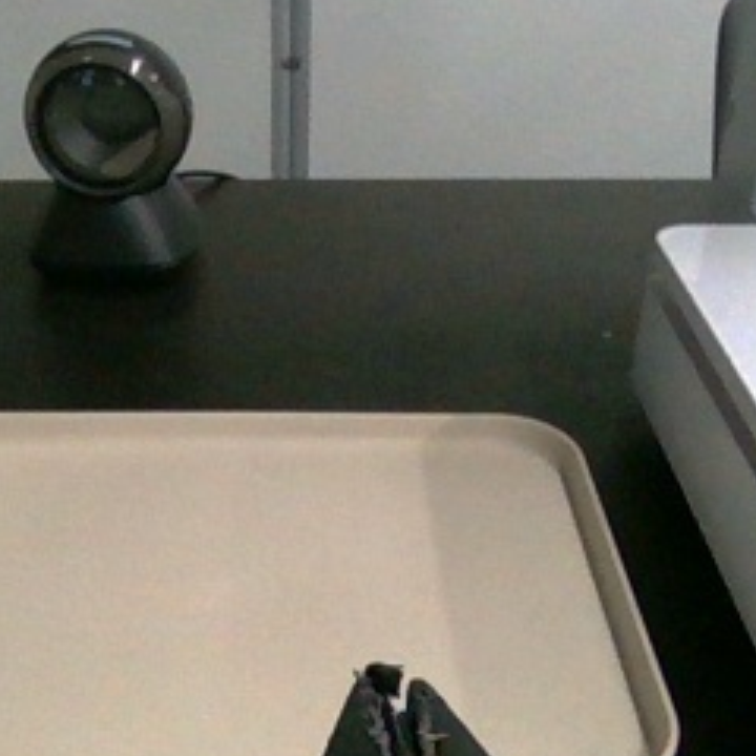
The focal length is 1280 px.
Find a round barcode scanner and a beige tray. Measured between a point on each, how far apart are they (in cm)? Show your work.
Round barcode scanner: at (108, 96), depth ~ 67.6 cm
Beige tray: at (74, 606), depth ~ 48.0 cm
Offset in the image plane ~ 24.4 cm
Depth offset = 67.6 - 48.0 = 19.6 cm
Total distance = sqrt(offset in the image plane**2 + depth offset**2) = sqrt(24.4**2 + 19.6**2) = 31.3 cm
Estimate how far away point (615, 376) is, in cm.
62.0
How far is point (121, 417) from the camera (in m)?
0.57
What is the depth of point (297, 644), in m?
0.46
